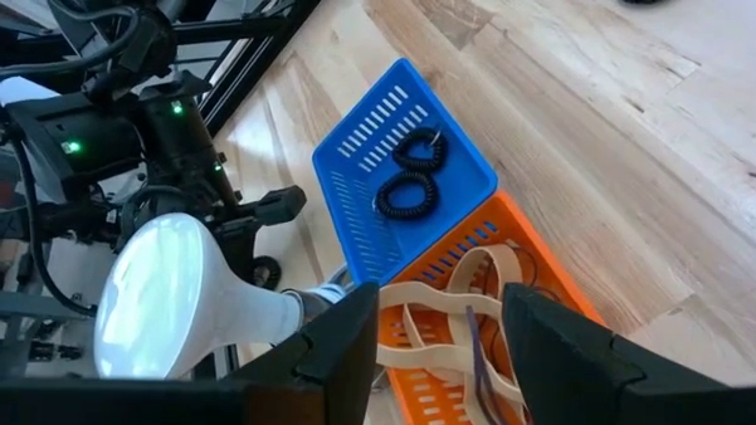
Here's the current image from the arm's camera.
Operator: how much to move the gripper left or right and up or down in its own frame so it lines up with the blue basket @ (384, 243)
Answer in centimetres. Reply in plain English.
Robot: To line the gripper up with the blue basket @ (384, 243) in its own frame, it should move 2.6 centimetres to the left and 6.5 centimetres down.
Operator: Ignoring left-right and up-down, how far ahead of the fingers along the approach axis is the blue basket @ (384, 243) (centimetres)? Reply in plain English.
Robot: Along the tool axis, the blue basket @ (384, 243) sits beyond the tool tip by 19.6 centimetres.
